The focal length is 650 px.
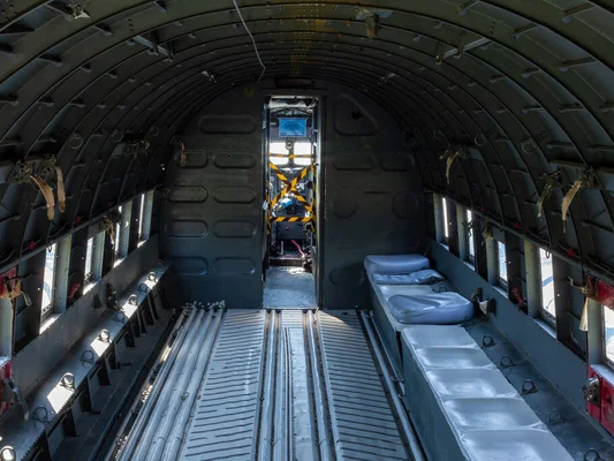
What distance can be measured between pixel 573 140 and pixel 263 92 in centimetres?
812

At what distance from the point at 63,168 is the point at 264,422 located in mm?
4104

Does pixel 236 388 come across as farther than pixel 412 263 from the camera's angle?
No

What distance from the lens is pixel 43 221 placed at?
24.6 ft

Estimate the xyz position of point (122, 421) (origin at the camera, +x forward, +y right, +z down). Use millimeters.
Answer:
(8538, -2432, 2516)

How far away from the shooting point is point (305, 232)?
18.4 meters

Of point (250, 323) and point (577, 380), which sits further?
point (250, 323)

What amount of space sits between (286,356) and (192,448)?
133 inches

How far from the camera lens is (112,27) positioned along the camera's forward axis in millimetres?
5517

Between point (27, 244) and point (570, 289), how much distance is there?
6.26 metres

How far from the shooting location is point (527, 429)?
5920 mm

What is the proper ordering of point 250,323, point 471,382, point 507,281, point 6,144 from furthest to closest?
point 250,323, point 507,281, point 471,382, point 6,144

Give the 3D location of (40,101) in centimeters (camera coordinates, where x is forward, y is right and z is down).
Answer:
(587, -242, -117)

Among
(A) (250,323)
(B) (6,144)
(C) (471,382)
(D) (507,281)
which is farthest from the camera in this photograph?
(A) (250,323)

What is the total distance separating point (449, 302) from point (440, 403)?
12.2 feet

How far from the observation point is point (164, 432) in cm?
823

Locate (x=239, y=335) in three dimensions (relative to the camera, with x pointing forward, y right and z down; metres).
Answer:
(12.06, -1.26, 1.96)

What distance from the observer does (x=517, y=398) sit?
6.54 meters

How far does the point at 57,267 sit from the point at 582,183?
6.40m

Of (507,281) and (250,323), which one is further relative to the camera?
(250,323)

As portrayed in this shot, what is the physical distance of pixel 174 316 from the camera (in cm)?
1309

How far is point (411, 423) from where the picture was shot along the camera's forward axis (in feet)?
28.1

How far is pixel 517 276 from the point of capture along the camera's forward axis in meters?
9.12
